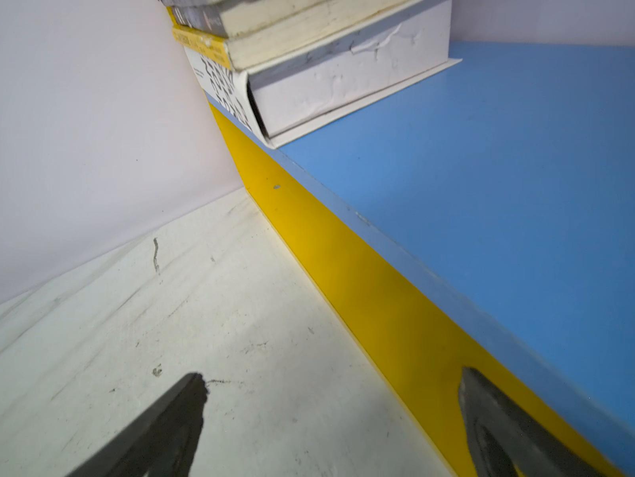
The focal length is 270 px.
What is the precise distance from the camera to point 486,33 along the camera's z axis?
207 millimetres

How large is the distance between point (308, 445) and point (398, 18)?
25.3cm

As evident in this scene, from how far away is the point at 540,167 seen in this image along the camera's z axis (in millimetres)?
95

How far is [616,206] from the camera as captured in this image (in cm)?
7.6

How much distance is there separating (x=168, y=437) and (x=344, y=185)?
0.324 feet

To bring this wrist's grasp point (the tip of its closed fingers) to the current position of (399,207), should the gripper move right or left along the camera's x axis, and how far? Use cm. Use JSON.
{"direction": "right", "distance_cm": 2.8}

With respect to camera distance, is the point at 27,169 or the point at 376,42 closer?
the point at 376,42

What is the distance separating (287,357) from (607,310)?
199mm

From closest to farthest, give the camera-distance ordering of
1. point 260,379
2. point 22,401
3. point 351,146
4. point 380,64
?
point 351,146, point 380,64, point 260,379, point 22,401

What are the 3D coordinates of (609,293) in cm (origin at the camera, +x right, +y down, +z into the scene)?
(6.9, 1.2, 6.1)

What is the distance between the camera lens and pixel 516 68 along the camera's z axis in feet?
0.522

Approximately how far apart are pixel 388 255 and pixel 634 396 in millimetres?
61

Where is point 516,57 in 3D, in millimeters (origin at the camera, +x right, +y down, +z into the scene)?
(133, -113, 170)

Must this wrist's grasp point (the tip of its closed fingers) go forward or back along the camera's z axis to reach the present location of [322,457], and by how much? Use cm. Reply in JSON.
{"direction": "forward", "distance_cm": 7.5}

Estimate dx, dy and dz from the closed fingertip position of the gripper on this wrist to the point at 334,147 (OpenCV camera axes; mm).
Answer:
(6, -92, 42)

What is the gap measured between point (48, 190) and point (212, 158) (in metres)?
0.200

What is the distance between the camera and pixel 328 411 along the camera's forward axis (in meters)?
0.186

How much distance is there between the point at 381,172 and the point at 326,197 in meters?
0.026

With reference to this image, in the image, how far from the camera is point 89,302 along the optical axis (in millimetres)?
318

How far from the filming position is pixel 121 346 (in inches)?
10.41

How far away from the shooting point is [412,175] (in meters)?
0.109

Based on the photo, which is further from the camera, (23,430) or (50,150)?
(50,150)

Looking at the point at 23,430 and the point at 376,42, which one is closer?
the point at 376,42

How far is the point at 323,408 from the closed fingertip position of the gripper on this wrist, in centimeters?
11.2

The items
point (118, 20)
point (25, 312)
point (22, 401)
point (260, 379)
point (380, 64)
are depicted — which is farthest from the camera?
point (25, 312)

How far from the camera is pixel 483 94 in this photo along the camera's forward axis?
0.144 metres

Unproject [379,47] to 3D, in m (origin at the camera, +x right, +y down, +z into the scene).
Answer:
(0.037, -0.107, 0.156)
